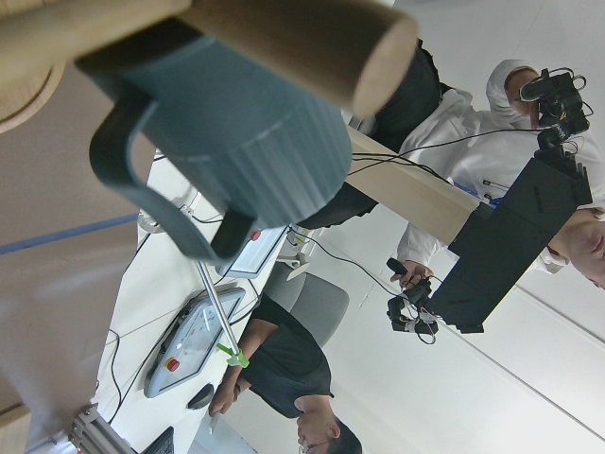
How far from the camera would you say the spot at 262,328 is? 174 centimetres.
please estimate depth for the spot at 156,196 15 centimetres.
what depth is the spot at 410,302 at 113 centimetres.
